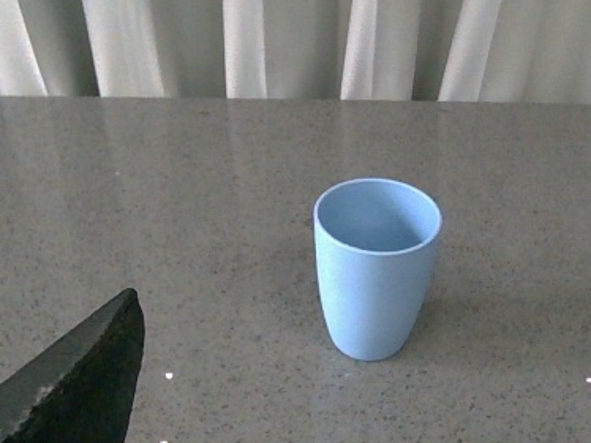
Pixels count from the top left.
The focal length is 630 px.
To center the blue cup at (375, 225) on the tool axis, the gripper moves 1.5 centimeters right and 17.1 centimeters down.
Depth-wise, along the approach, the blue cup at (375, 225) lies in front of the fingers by 27.7 centimeters.
